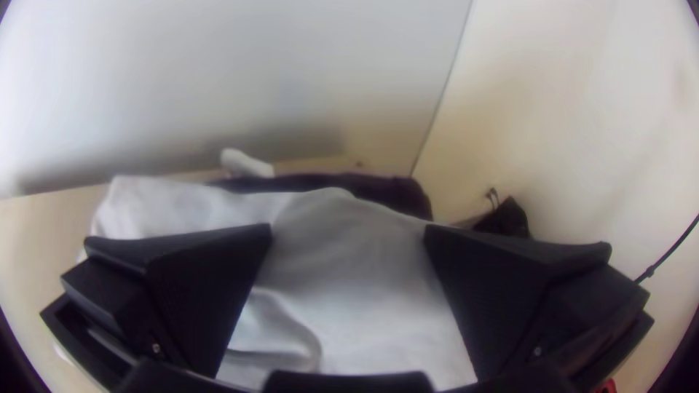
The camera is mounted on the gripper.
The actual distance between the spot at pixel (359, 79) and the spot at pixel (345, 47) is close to 77 mm.
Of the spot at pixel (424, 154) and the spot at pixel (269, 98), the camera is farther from the spot at pixel (424, 154).
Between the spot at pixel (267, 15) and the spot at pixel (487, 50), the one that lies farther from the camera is the spot at pixel (487, 50).
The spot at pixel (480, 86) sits 515 mm from the camera.
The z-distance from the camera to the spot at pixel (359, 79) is 474 mm.
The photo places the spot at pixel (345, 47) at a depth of 415 mm.
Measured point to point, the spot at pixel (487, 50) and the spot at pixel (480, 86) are 90 mm apart.
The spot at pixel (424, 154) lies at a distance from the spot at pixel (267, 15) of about 559 mm.
